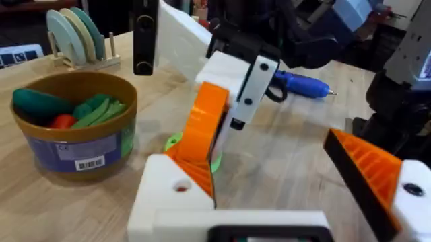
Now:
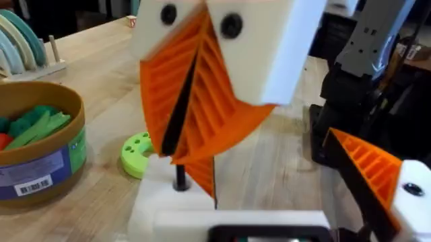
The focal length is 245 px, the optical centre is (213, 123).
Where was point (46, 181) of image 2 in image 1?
[100, 161]
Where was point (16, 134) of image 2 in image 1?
[80, 116]
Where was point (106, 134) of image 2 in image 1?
[151, 125]
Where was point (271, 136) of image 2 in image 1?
[309, 144]
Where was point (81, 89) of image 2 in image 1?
[132, 82]
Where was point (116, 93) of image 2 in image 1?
[162, 89]
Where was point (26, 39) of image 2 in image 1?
[90, 34]
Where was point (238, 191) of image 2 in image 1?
[271, 195]
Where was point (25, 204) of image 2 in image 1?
[80, 178]
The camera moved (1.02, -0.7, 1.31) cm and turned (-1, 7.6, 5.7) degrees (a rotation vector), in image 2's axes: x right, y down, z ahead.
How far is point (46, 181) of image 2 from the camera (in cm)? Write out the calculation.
In image 1: (100, 161)
Lens distortion: small
Corrected for the turn = (100, 161) rotated by (1, -7.6, -5.7) degrees = (63, 173)
Shift in x = 63 − 46 = 17 px
Pixels from centre = 63 − 213 = -150 px
Depth = (focal length × move right − pixels from centre × move ahead) / shift = (245 × 1.02 − (-150) × 1.31) / 17 = (249.9 − (-196.5)) / 17 = 446.4 / 17 = 26.3 cm
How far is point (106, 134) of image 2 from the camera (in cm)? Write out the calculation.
In image 1: (151, 125)
Lens distortion: small
Corrected for the turn = (151, 125) rotated by (1, -7.6, -5.7) degrees = (115, 129)
Shift in x = 115 − 106 = 9 px, too small to triangulate
Estimated depth ≈ 40.6 cm
